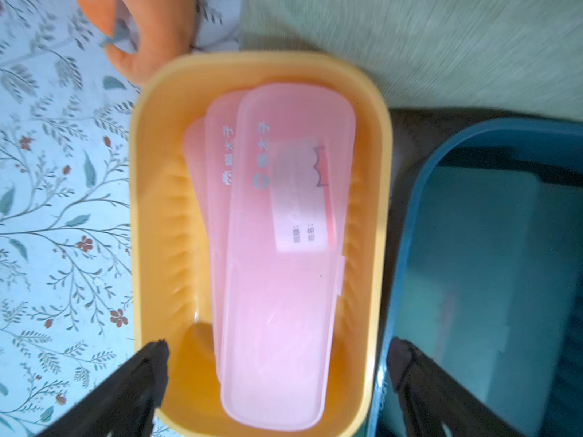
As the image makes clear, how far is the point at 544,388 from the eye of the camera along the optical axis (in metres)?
0.187

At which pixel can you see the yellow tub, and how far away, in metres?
[149, 212], 0.175 metres

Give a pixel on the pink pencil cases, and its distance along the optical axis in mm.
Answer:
(277, 264), 154 mm

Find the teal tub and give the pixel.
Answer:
(405,246)

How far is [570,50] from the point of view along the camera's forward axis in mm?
93

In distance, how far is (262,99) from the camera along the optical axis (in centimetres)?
14.5

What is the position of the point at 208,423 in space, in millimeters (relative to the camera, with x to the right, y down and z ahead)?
(-60, 140, 177)

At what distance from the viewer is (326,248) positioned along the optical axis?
0.152m

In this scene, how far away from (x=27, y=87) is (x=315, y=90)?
27.2cm

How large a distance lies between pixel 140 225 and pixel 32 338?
0.710ft

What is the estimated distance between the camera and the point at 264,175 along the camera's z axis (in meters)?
0.147

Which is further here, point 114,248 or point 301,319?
point 114,248

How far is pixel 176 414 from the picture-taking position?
17.8 centimetres

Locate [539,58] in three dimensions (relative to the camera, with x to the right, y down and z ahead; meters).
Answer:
(0.098, -0.059, 0.099)

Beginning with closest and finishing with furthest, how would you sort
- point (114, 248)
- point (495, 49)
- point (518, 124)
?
point (495, 49), point (518, 124), point (114, 248)

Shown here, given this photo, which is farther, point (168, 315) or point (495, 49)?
point (168, 315)

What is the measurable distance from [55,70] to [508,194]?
0.382 meters

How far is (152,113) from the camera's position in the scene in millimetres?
162

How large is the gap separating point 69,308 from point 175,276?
13.3 cm

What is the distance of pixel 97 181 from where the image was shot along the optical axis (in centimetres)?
22.4
